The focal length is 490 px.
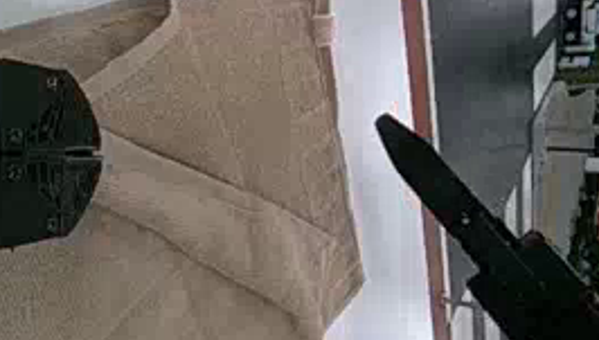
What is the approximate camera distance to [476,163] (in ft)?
13.692

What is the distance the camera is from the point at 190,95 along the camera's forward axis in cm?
30.5

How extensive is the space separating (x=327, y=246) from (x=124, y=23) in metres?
0.272

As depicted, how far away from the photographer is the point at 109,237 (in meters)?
0.265

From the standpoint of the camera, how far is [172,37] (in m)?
0.286

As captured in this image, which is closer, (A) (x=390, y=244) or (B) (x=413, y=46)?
(A) (x=390, y=244)

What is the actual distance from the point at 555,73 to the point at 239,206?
27.689ft

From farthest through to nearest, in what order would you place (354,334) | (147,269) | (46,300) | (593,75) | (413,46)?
(593,75) > (413,46) > (354,334) > (147,269) > (46,300)

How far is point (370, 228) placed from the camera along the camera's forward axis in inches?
22.51

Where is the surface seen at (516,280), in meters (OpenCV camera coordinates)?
(0.130, 0.066, 0.305)

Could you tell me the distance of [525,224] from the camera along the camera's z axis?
6.098 m

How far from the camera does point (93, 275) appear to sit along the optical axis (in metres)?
0.258

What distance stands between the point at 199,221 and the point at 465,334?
4.313 meters

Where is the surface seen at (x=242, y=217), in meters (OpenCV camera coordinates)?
(-0.041, 0.033, 0.341)

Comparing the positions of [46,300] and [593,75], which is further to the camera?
[593,75]

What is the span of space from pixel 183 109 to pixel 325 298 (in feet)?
0.803

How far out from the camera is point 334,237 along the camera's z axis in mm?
464

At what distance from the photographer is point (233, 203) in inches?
13.19

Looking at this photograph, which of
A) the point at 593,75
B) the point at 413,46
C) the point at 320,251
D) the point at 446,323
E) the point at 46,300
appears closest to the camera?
the point at 46,300

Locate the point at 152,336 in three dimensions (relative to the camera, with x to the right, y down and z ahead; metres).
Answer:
(-0.090, 0.102, 0.294)

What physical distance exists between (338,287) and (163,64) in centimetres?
29.2

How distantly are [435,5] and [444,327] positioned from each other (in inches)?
89.09

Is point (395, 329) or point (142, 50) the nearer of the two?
point (142, 50)
